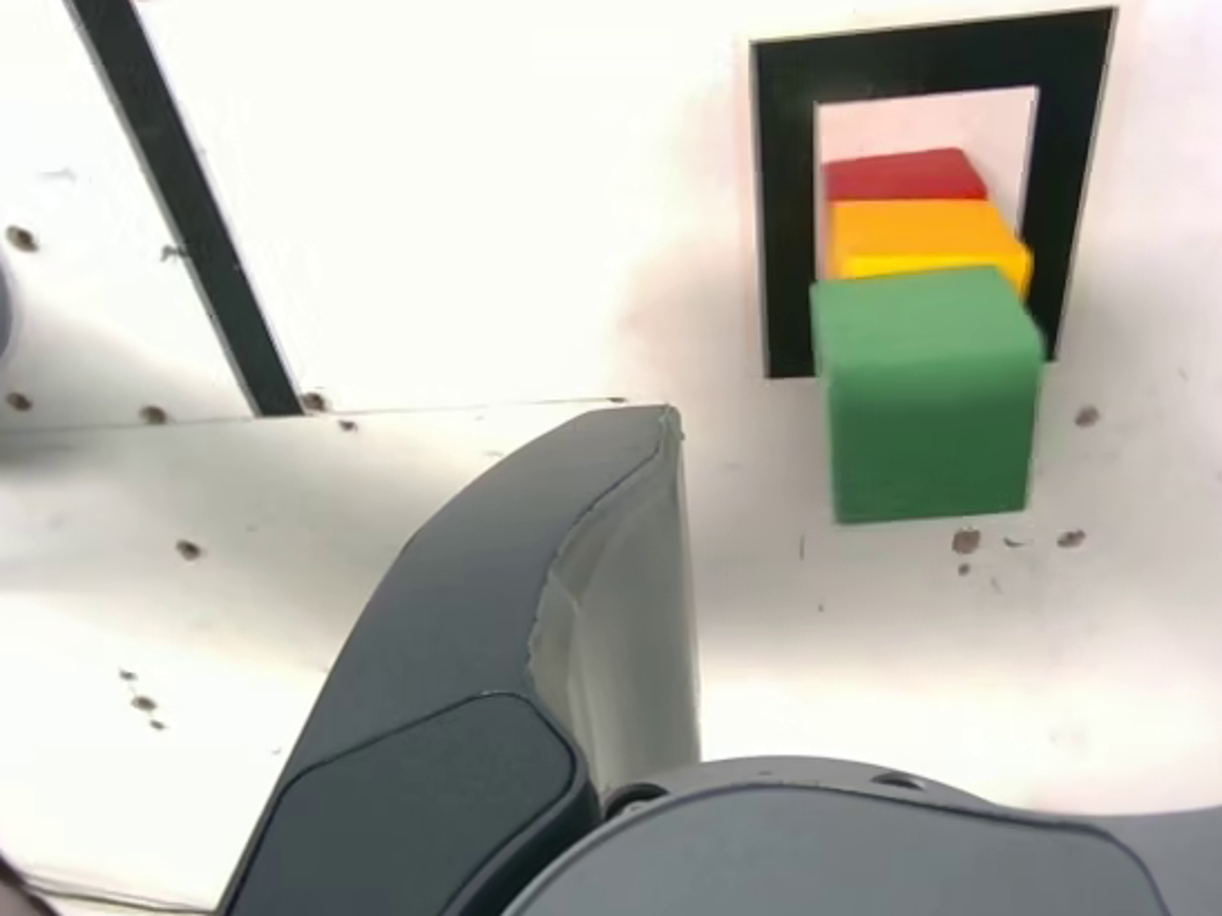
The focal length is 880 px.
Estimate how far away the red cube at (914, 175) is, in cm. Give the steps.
Real span ≈ 4.1 cm
Edges: (825, 178), (979, 173)
Span in the image = √((979 - 825)² + (178 - 173)²) = 154 px
Depth = focal length × real span / span in the image = 880 × 4.1 / 154 = 23.4 cm
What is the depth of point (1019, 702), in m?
0.390
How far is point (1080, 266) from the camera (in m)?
0.271
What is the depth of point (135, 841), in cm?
50.7
